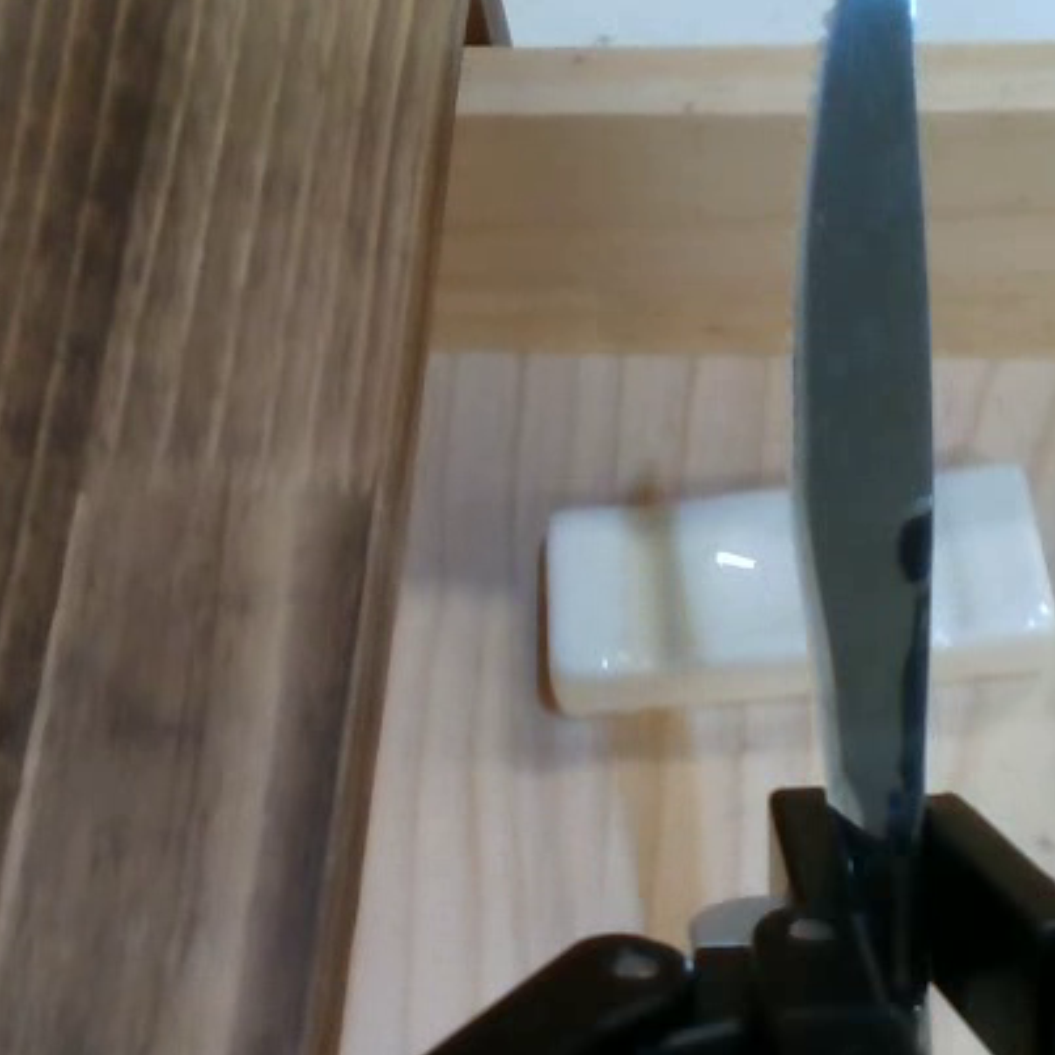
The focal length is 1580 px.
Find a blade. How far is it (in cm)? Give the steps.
Location: (862, 315)
Edge pixels: (797, 414), (930, 414)
Apparent size = 930 - 797 = 133 px
Actual size ≈ 1.3 cm
Depth = focal length * actual size / apparent size = 1580 * 1.3 / 133 = 15.4 cm
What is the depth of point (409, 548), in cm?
36.5
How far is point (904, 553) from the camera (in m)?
0.157
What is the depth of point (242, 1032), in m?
0.220
